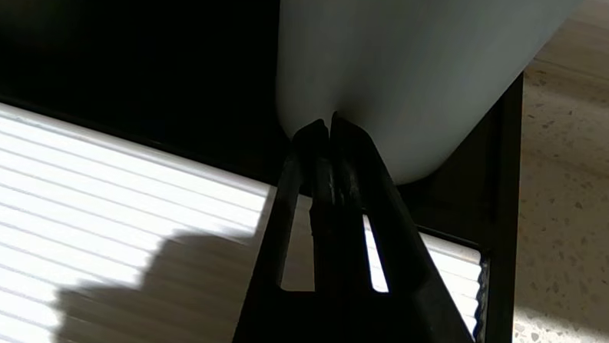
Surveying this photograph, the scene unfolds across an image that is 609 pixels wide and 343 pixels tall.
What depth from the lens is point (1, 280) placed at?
0.120m

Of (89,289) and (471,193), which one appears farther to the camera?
(471,193)

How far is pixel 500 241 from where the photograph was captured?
0.481ft

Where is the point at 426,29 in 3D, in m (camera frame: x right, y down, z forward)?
(0.024, -0.028, 0.099)

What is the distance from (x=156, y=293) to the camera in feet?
0.407

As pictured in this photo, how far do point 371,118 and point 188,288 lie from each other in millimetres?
63

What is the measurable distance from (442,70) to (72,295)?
10.2 cm

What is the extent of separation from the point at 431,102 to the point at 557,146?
0.475 feet

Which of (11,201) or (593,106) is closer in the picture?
(11,201)

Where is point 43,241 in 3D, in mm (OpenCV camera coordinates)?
(-68, 18, 127)

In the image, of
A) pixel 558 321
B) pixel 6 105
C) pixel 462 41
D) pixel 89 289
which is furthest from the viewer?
pixel 558 321

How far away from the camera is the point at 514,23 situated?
98mm

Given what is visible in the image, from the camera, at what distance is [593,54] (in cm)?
20.2

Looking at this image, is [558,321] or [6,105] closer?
[6,105]

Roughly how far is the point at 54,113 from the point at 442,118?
0.366 feet

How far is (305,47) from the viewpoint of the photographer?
0.119m

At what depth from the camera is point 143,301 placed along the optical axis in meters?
0.123

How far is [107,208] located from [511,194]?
0.120 meters

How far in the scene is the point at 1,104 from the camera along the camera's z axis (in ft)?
0.478

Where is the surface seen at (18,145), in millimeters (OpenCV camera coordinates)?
(-83, -7, 139)

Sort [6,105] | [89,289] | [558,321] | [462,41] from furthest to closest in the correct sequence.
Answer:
[558,321], [6,105], [89,289], [462,41]

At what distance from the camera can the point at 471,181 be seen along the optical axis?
156 mm

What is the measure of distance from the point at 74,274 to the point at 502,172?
0.127 meters
